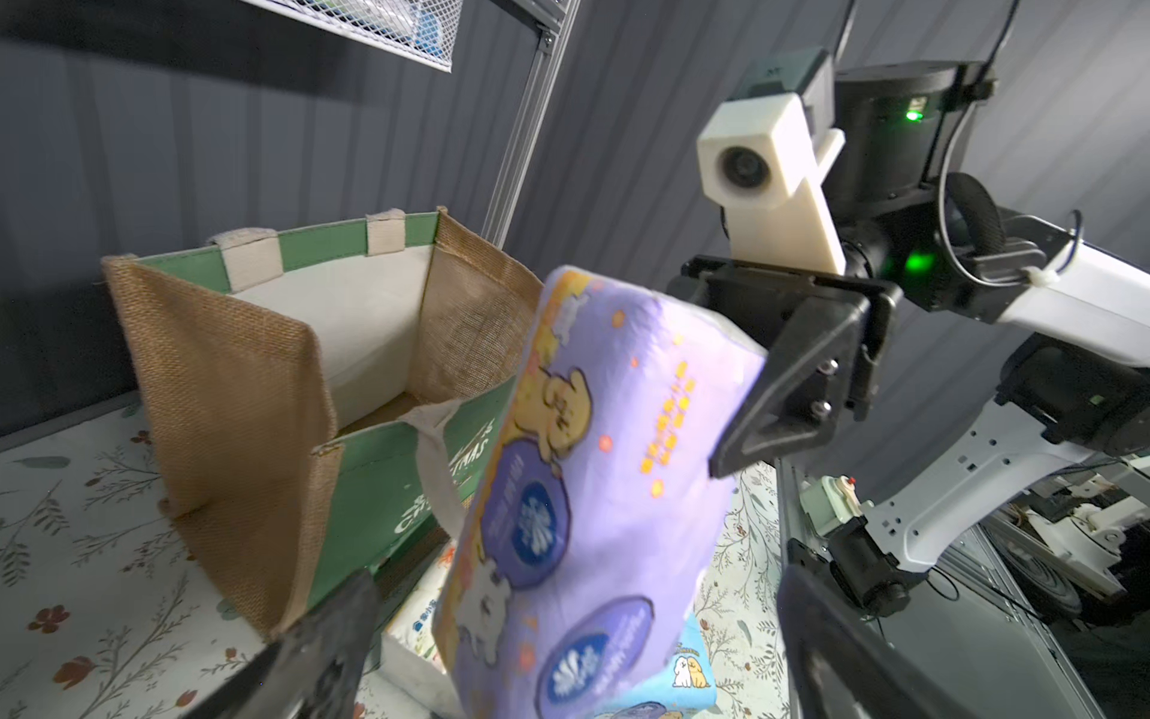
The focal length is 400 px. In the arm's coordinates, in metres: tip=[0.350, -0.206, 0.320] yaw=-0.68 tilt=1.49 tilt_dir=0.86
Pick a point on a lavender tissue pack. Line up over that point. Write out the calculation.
Lavender tissue pack: at (596, 513)
Spot straight below the gripper: (535, 649)
Gap right in the image ~ 0.005 m
Gap up in the image ~ 0.018 m
Image right, in the arm's axes = (cos(yaw), sin(yaw)) = (cos(-0.68), sin(-0.68)) = (0.778, -0.629)
Image up, in the arm's axes = (-sin(yaw), cos(yaw)) = (0.629, 0.778)
Move = gap right * image right + gap up * image up = 0.005 * (0.778, -0.629) + 0.018 * (0.629, 0.778) = (0.015, 0.011) m
New position = tip + move = (0.350, -0.206) + (0.015, 0.011) = (0.365, -0.195) m
Distance to move = sqrt(0.015**2 + 0.011**2) = 0.019 m
Lined up before moving (within 0.02 m)? 0.019 < 0.02, so yes
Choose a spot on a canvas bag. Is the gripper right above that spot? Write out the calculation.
Canvas bag: at (249, 453)
Spot straight below the gripper: (535, 649)
Gap right in the image ~ -0.177 m
Gap up in the image ~ 0.157 m
Image right, in the arm's axes = (cos(yaw), sin(yaw)) = (cos(-0.68), sin(-0.68)) = (0.778, -0.629)
Image up, in the arm's axes = (-sin(yaw), cos(yaw)) = (0.629, 0.778)
Move = gap right * image right + gap up * image up = -0.177 * (0.778, -0.629) + 0.157 * (0.629, 0.778) = (-0.039, 0.233) m
New position = tip + move = (0.350, -0.206) + (-0.039, 0.233) = (0.311, 0.027) m
Distance to move = sqrt((-0.039)**2 + 0.233**2) = 0.236 m
Lined up (within 0.02 m)? 0.236 >= 0.02, so no
